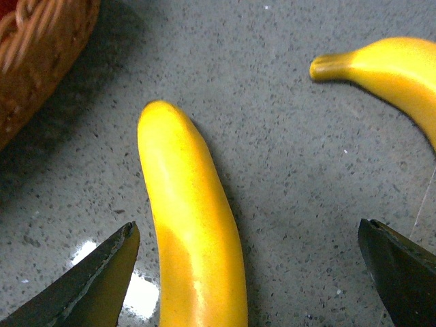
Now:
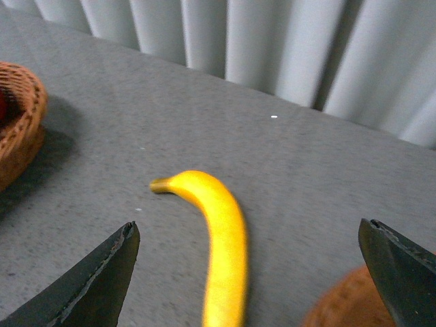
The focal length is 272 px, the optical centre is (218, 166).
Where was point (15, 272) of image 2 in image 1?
[124, 207]
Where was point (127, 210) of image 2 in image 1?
[276, 110]
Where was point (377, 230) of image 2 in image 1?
on the gripper
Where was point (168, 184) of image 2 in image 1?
[348, 64]
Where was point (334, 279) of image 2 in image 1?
out of view
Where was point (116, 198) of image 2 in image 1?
[251, 90]
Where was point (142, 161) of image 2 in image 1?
[275, 29]
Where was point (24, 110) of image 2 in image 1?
out of view
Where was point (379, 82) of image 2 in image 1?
out of view
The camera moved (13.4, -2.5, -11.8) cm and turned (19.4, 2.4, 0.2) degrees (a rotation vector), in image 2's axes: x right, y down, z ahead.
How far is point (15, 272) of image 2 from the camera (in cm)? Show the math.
Same point in image 1: (124, 207)
Lens distortion: small
Corrected for the turn = (124, 207) rotated by (-19.4, -2.4, -0.2) degrees = (99, 313)
Shift in x = 99 − 15 = 84 px
Pixels from centre = 99 − 218 = -119 px
Depth = (focal length × move right − pixels from centre × move ahead) ÷ shift = (272 × 13.4 − (-119) × (-11.8)) ÷ 84 = (3644.8 − 1404.2) ÷ 84 = 2240.6 ÷ 84 = 26.7 cm
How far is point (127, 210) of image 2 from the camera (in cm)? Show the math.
Same point in image 1: (276, 110)
Lens distortion: small
Corrected for the turn = (276, 110) rotated by (-19.4, -2.4, -0.2) degrees = (263, 203)
Shift in x = 263 − 127 = 136 px
Pixels from centre = 263 − 218 = 45 px
Depth = (focal length × move right − pixels from centre × move ahead) ÷ shift = (272 × 13.4 − 45 × (-11.8)) ÷ 136 = (3644.8 − (-531)) ÷ 136 = 4175.8 ÷ 136 = 30.7 cm
